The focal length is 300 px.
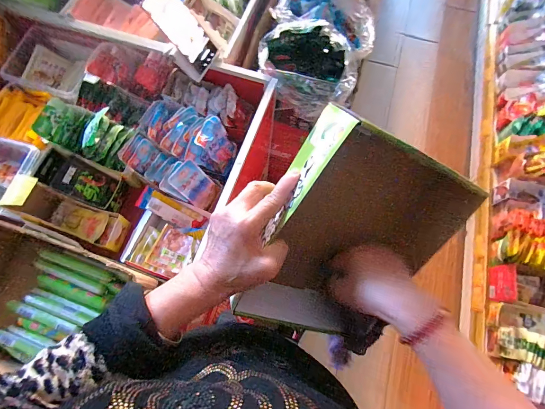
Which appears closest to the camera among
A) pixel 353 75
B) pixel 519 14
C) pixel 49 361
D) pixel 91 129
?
pixel 49 361

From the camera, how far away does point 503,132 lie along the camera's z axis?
144.2 cm

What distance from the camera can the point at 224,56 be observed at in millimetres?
693

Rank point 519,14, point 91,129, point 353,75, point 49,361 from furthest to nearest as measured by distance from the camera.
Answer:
point 519,14
point 353,75
point 91,129
point 49,361

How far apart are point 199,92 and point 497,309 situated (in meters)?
1.226

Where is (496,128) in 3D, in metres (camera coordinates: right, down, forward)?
(1.041, -0.353, 1.482)

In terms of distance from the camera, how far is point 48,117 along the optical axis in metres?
0.606

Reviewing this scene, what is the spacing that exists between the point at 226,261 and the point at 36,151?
590 millimetres

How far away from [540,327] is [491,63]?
1396mm

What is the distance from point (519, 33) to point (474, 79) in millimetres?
320

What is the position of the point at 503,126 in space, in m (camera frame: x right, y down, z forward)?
(1.049, -0.357, 1.455)

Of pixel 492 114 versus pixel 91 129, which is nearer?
pixel 91 129

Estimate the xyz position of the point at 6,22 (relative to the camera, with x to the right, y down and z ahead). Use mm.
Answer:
(-647, -442, 704)

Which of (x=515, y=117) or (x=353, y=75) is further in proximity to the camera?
(x=515, y=117)

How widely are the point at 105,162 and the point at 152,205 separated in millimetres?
146

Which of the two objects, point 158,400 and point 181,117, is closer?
point 158,400

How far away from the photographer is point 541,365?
97.4 centimetres

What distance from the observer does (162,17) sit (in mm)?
572

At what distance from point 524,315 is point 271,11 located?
4.235 ft

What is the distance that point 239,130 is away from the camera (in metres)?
0.695

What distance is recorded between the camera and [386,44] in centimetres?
202.8

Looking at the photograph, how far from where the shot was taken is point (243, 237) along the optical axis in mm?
273

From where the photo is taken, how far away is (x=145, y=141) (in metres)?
0.634
